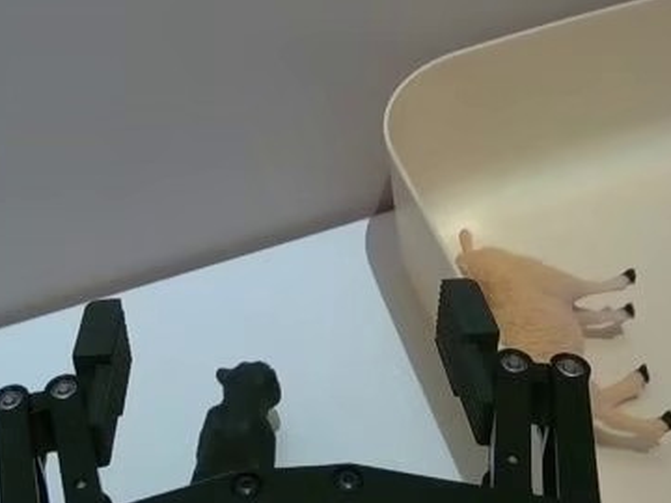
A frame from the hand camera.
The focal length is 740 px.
Query: Is it the black toy animal located at (239, 420) or the surface at (239, 170) that's farther from the camera?
Result: Probably the surface at (239, 170).
Query: Is it the surface at (651, 73) or the surface at (616, 429) that's farther from the camera?
Result: Probably the surface at (651, 73).
Query: Is it the surface at (616, 457) or the surface at (396, 77) that's farther from the camera?
Result: Probably the surface at (396, 77).
Query: What's the camera depth reading for the surface at (94, 103)? Round it.
Result: Its depth is about 0.30 metres.
Query: What's the distance between the black toy animal located at (239, 420) and the surface at (396, 77)? Round it.
Result: It comes to 0.18 metres.
